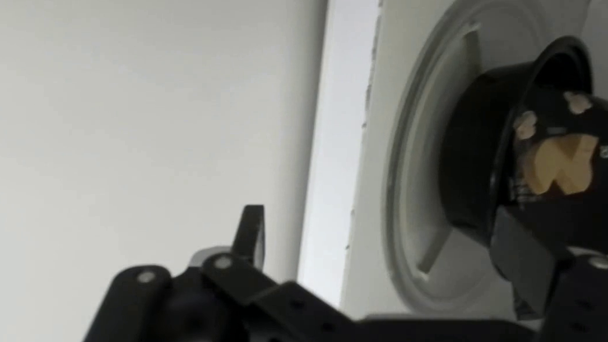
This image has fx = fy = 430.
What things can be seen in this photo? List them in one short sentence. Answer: There is a black container, a black printed item, a pale plate-like disc, a bright white strip, a plain pale surface and parts of a black gripper.
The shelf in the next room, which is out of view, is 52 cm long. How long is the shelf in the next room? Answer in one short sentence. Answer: The shelf in the next room is 52 cm long.
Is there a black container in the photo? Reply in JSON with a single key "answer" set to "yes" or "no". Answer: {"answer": "yes"}
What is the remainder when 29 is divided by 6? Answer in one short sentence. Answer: The remainder is 5.
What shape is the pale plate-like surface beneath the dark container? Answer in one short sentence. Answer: It is round.
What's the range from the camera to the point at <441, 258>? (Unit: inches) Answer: 14.6 inches
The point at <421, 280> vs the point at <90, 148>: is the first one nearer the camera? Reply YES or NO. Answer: NO
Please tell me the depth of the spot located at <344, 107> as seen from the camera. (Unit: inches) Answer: 10.5 inches
